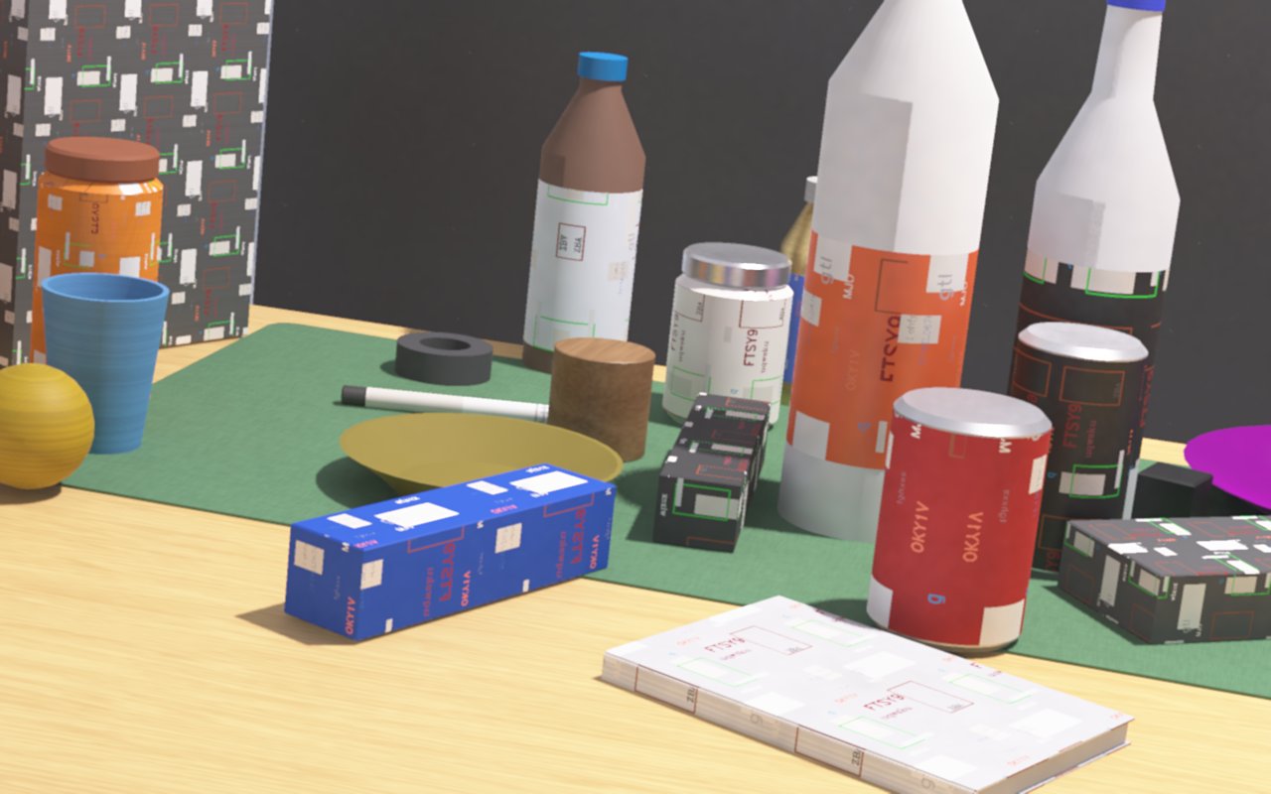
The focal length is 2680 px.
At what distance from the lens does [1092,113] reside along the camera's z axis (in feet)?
4.627

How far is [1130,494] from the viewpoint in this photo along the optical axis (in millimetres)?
1454

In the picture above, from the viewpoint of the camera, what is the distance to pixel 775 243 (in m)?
2.059

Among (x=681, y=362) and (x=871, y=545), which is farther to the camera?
(x=681, y=362)

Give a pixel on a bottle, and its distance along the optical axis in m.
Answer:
[585, 217], 1.657 m

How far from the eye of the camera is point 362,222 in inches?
83.59

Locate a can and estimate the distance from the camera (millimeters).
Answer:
[958, 518], 1227 millimeters

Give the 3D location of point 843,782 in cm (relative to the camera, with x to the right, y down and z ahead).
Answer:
(8.4, 15.6, 108.1)

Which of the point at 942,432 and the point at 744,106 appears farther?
the point at 744,106

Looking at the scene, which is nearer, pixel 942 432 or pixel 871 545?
pixel 942 432

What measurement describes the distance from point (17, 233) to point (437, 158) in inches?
23.50

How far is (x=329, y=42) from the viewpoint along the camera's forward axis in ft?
6.877

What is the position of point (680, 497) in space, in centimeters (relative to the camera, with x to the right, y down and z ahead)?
(2.3, 5.1, 135.6)

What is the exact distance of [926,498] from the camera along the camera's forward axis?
123.0 cm

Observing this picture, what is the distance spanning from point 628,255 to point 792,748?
62.1cm

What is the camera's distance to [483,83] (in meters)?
2.078

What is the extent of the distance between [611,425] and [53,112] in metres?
0.372

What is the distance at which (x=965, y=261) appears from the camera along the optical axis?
1383 millimetres

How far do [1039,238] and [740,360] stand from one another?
222 mm
